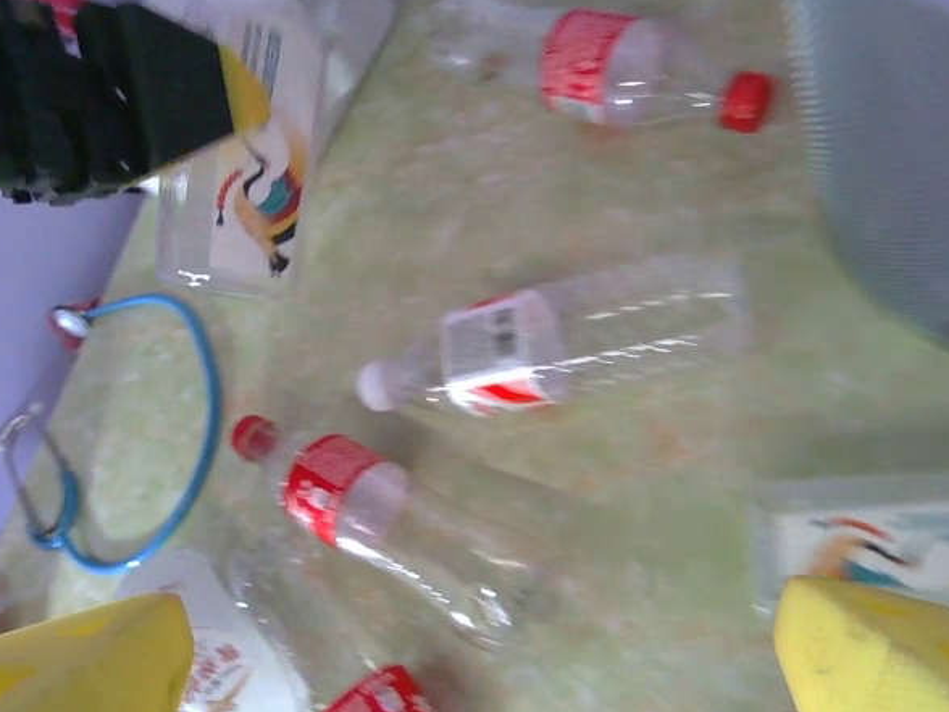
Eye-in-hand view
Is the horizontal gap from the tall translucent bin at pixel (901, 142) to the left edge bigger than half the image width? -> yes
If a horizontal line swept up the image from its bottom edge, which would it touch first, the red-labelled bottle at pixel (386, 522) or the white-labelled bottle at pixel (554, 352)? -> the red-labelled bottle
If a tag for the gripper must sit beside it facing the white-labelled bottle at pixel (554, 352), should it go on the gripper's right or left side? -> right
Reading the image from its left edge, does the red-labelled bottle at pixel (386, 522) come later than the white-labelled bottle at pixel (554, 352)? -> no
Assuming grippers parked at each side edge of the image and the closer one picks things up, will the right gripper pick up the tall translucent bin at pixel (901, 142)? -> yes
